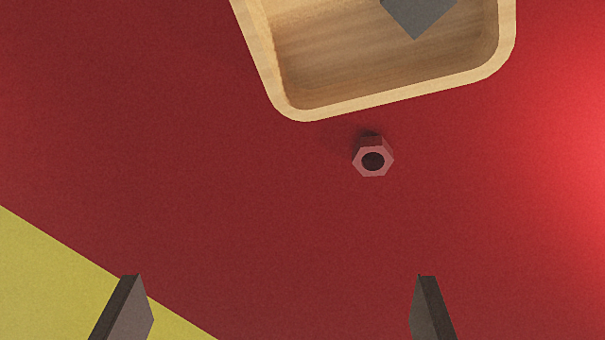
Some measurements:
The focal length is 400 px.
Input: pointing line of jaws within 2 inches of the nut
Output: No.
Input: How far do I shift left or right to line up with the point at (115,226)? Answer in a sentence.
Output: Lining my fingers up with the point at (115,226) takes a sideways move of 6.7 inches left.
Input: How far forward must the end effector still travel before its fingertips draw level with the nut? Answer in a sentence.
Output: Measured along the approach axis, the fingertips are short of the nut by 6.7 inches.
